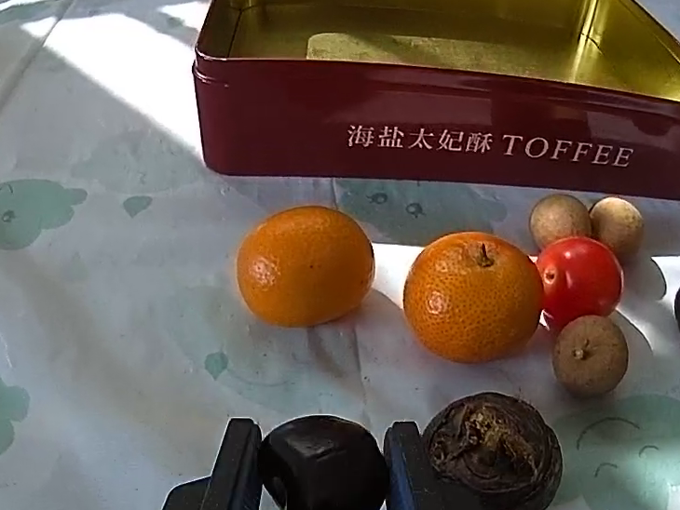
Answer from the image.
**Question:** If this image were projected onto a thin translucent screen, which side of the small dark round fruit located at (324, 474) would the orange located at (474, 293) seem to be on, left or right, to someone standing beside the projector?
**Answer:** right

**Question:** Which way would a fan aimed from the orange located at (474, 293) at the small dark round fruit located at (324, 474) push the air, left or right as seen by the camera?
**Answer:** left

